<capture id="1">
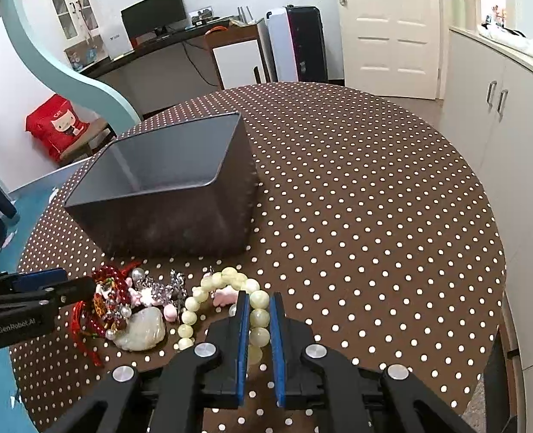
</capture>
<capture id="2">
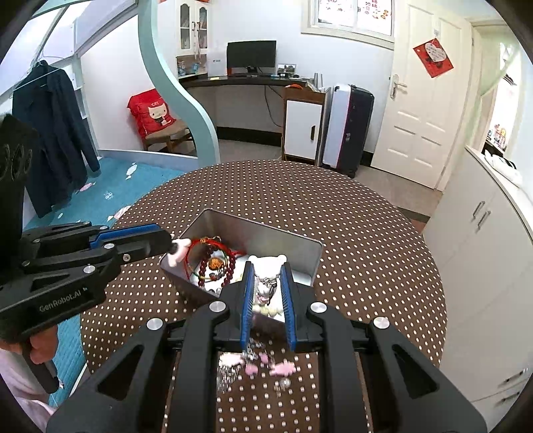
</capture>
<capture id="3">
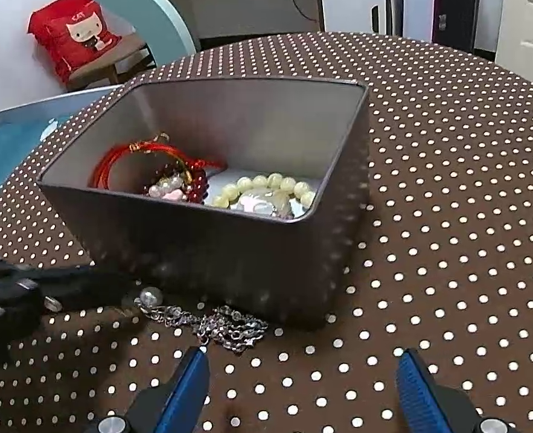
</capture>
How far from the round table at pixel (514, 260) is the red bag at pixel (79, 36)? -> 192.0 cm.
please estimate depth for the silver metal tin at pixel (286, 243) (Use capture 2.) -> 22.8 cm.
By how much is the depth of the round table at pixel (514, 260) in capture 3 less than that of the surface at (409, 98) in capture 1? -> 170.6 cm.
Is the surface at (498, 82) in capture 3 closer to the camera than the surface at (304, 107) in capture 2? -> Yes.
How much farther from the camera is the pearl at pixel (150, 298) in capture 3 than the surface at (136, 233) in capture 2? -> 6.1 cm.
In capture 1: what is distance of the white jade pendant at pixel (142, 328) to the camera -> 15.8 cm.
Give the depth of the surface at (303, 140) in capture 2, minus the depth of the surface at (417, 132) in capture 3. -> 127.8 cm.
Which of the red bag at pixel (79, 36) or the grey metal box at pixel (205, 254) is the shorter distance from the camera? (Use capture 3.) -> The grey metal box.
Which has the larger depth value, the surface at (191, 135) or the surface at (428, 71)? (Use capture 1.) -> The surface at (428, 71).
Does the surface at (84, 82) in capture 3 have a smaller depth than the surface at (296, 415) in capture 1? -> No.
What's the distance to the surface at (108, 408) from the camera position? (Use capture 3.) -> 14.5 cm.
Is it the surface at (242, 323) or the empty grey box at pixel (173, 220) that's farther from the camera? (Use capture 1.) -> The empty grey box at pixel (173, 220).
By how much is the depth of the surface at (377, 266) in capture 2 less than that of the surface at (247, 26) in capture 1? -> 94.8 cm.
